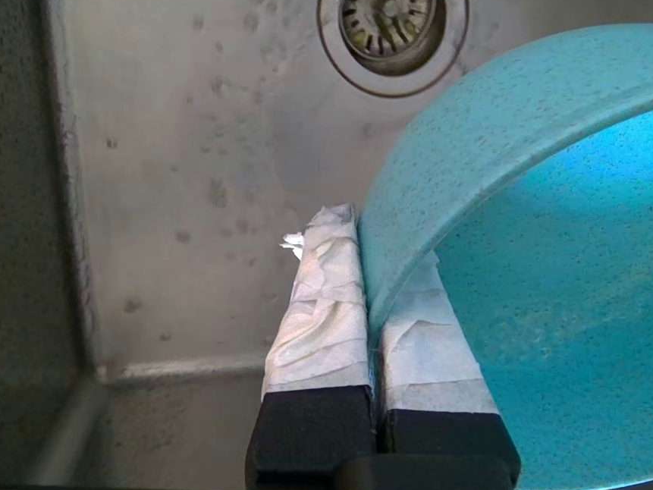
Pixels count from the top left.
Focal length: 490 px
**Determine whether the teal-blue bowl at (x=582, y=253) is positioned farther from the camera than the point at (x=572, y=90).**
yes

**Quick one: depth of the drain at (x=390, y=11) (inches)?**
14.6 in, roughly.

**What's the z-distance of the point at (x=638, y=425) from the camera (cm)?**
Estimated at 17.4 cm.

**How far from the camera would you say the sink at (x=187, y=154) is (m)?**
0.361 m.

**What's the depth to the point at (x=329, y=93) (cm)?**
Around 37.3 cm.

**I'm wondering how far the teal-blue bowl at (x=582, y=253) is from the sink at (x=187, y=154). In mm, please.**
About 274 mm apart.

